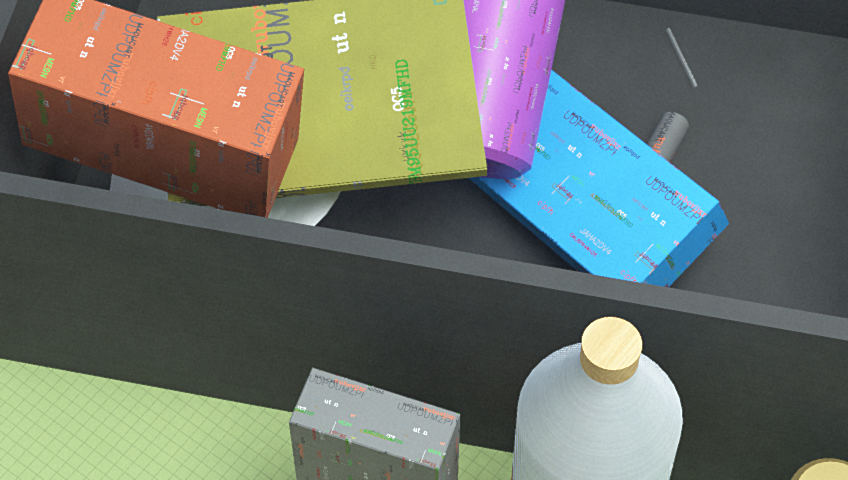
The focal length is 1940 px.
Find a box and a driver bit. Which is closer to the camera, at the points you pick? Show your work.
Box: pixel (607, 196), depth ~ 130.3 cm
Driver bit: pixel (681, 58), depth ~ 144.0 cm
Comparison: 130.3 < 144.0
Closer: box
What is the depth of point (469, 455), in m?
1.276
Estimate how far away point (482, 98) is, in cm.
126.2
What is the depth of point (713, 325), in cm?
108.7
